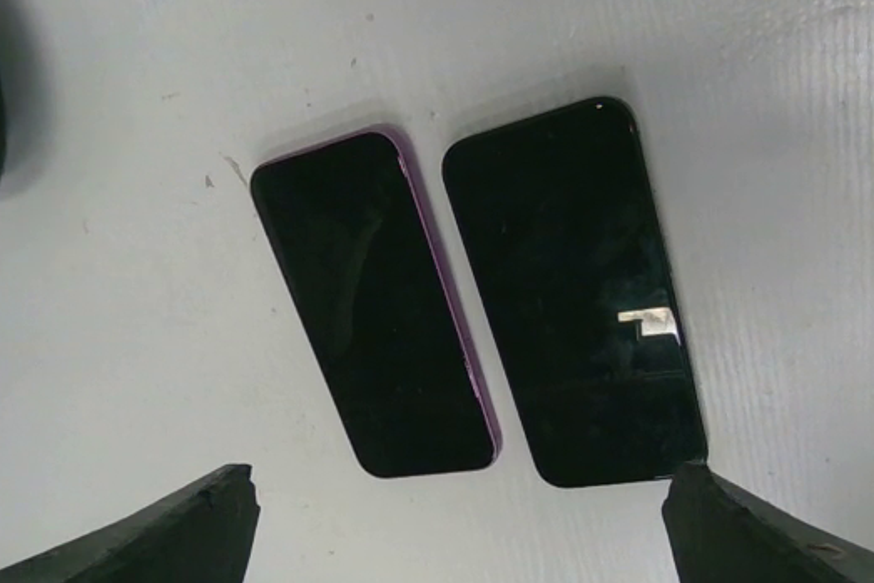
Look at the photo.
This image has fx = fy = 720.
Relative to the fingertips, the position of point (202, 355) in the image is higher.
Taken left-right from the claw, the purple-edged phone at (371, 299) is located 4 cm to the left.
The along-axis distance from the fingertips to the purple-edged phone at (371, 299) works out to 14 cm.
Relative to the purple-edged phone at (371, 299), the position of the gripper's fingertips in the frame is lower.
